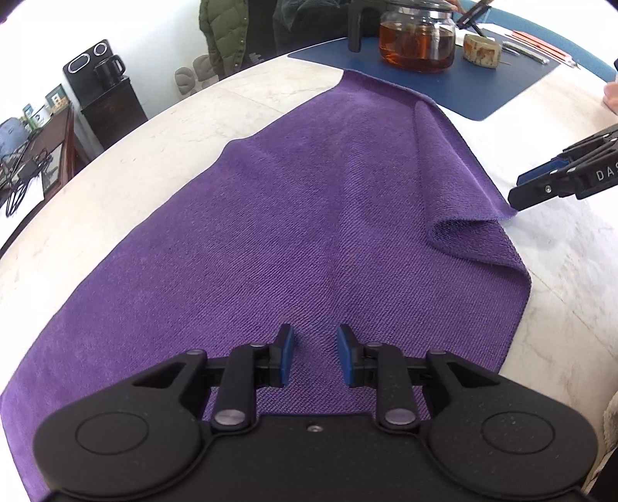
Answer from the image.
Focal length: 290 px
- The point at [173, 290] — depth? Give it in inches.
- 7.7 in
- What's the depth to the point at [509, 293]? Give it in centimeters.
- 16.7 cm
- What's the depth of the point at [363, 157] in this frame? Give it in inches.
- 9.9 in
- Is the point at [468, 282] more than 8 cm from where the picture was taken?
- yes
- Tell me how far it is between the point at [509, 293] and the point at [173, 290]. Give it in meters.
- 0.242 m
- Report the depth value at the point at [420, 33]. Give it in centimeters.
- 30.7 cm
